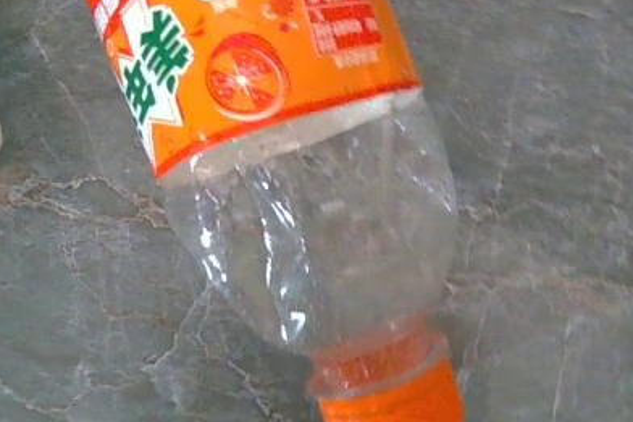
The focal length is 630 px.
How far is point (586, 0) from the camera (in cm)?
16.0
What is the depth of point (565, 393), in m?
0.158
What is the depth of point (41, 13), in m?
0.163
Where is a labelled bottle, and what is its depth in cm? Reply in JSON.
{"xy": [249, 29], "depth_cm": 10.5}
